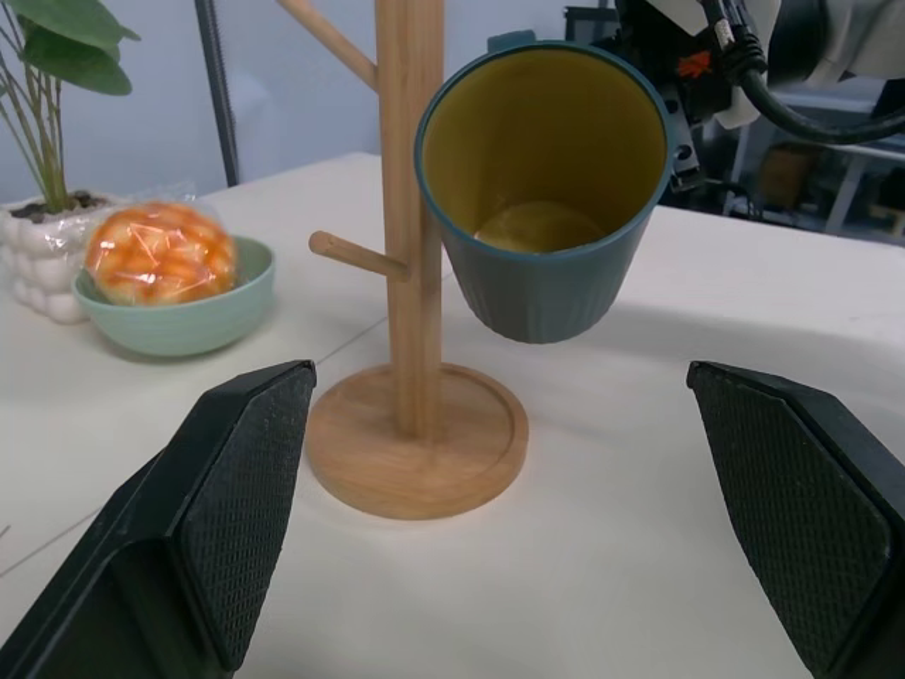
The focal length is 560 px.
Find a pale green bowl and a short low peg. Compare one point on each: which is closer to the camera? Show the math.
Pale green bowl: at (177, 304), depth ≈ 36.3 cm
Short low peg: at (348, 252), depth ≈ 24.6 cm
Comparison: 24.6 < 36.3
Closer to the camera: short low peg
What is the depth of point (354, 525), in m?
0.279
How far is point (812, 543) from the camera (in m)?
0.069
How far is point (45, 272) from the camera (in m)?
0.428
